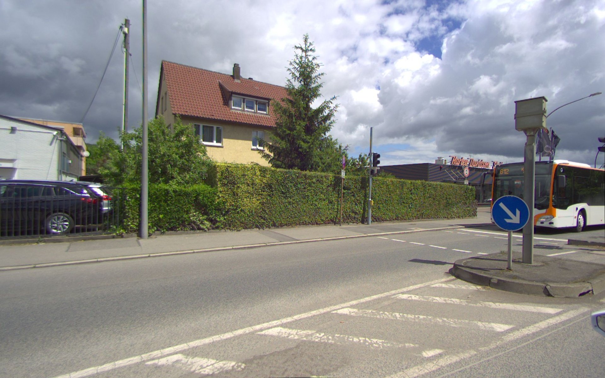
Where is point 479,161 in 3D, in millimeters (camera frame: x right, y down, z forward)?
(19785, -3206, 35117)

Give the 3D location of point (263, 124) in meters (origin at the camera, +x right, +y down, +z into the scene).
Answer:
(-3.34, -5.18, 24.92)

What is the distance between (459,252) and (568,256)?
208 cm

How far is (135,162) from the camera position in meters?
9.36

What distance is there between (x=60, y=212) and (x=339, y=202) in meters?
9.36

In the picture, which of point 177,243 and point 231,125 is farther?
point 231,125

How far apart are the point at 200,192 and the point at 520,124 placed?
854cm

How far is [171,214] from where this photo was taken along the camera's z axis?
9.48m

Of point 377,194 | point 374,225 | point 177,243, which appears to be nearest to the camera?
point 177,243

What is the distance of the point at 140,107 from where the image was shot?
866 cm

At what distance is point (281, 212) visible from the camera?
11.6 meters

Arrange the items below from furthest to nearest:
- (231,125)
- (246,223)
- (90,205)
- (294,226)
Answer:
(231,125), (294,226), (246,223), (90,205)

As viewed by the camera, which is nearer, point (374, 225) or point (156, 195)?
point (156, 195)

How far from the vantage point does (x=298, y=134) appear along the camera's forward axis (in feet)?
52.0

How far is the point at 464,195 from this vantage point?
62.5 ft

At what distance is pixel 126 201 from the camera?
8777mm

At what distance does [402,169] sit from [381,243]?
2563 centimetres

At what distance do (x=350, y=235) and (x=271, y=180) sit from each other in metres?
3.40

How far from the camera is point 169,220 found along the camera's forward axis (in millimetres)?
9451

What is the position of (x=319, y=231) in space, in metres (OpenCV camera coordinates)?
(0.51, 1.34, 10.78)

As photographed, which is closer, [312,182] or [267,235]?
[267,235]

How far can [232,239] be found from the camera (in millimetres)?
8954

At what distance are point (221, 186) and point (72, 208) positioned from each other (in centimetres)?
416
